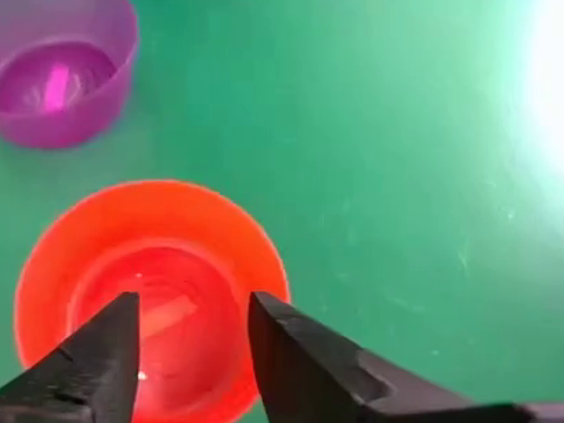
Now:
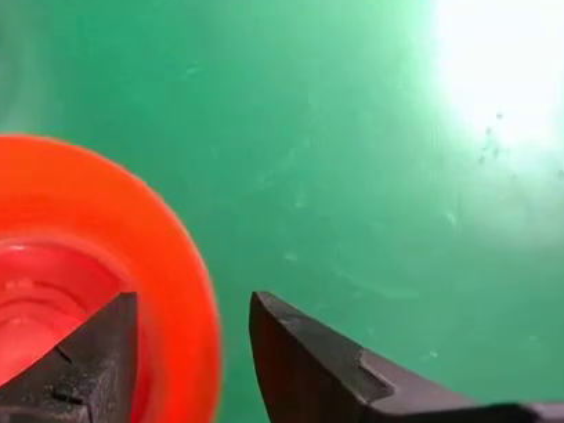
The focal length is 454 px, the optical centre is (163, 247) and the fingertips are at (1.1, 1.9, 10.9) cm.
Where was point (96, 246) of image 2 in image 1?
[210, 255]
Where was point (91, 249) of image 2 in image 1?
[206, 256]
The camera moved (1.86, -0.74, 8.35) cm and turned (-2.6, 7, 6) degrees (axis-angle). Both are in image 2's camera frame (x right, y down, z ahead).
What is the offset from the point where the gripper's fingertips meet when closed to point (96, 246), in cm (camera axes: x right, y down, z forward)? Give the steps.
Match in image 1: (210, 255)
Lens distortion: small
Without the rotation = (210, 255) rotated by (2.6, -7, -6) degrees = (154, 232)
Disparity in x = 154 - 96 = 58 px
Pixels from centre = 154 - 163 = -9 px
Depth = (focal length · move right - pixels from centre · move ahead) / disparity = (454 · 1.86 - (-9) · 8.35) / 58 = (844.44 - (-75.15)) / 58 = 919.59 / 58 = 15.9 cm
Right of the camera = (x - centre x) · depth / focal length = (96 - 163) · 15.9 / 454 = -2.3 cm
Down from the camera = (y - centre y) · depth / focal length = (246 - 247) · 15.9 / 454 = 0.0 cm
From the fingertips = (right, down, depth) - fingertips = (-2.3, 0.0, 15.9) - (1.1, 1.9, 10.9) = (-3.4, -1.9, 5.0) cm
Between the fingers? no
